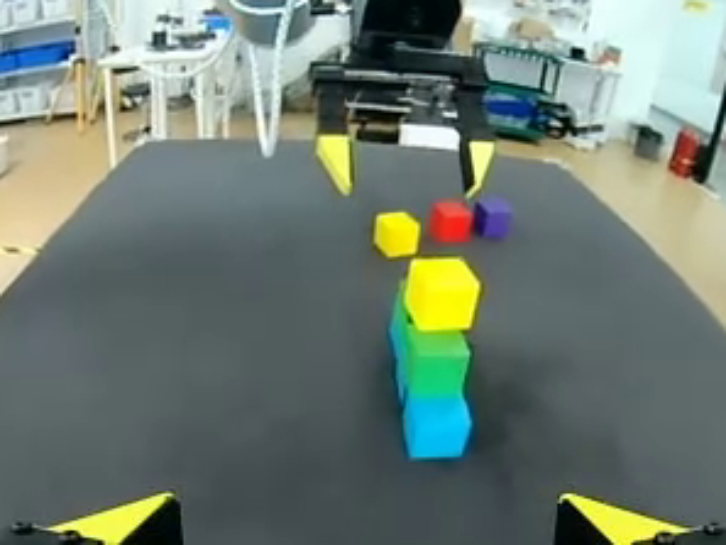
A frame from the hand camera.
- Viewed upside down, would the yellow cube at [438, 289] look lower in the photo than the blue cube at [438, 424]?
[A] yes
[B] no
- A
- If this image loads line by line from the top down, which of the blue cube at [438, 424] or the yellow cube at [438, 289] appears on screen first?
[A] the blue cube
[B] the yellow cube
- B
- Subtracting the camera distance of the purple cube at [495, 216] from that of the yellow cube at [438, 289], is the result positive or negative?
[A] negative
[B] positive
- A
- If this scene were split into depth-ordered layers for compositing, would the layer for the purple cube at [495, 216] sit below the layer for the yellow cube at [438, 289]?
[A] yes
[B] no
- A
